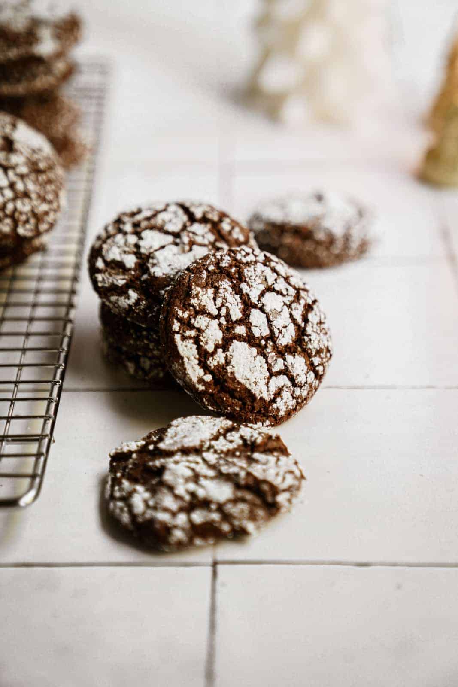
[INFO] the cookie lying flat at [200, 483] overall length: 6.8 cm.
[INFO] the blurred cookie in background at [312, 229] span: 5.6 cm.
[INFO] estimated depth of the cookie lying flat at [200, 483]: 33.7 cm.
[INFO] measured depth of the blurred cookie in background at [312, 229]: 45.7 cm.
